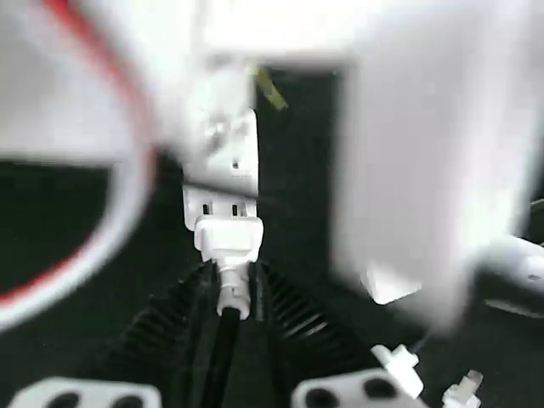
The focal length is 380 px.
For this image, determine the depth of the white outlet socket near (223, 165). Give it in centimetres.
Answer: The white outlet socket near (223, 165) sits about 14.1cm away.
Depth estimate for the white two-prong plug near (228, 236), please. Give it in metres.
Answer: I'd estimate 0.126m.
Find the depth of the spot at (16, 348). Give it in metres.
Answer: Depth: 0.209m.
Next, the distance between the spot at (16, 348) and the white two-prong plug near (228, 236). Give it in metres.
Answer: It's about 0.163m.
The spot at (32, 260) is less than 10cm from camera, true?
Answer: No
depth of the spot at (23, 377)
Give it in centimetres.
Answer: Roughly 21.8cm from the viewpoint.
